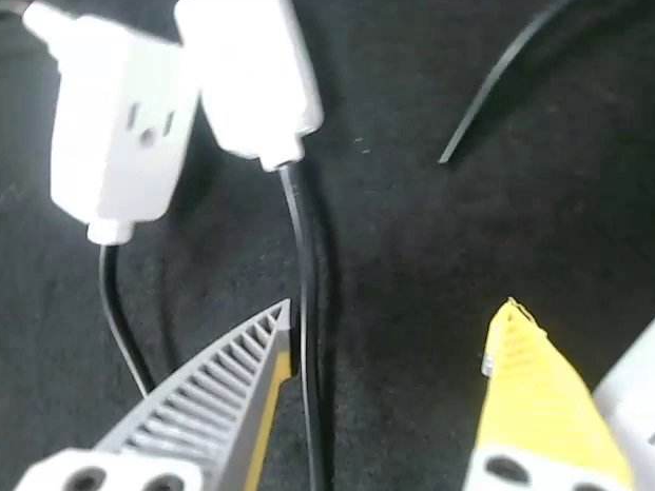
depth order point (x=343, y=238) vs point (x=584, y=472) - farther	point (x=343, y=238)
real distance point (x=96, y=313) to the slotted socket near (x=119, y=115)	7 centimeters
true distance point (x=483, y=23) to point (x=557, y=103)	3 centimeters
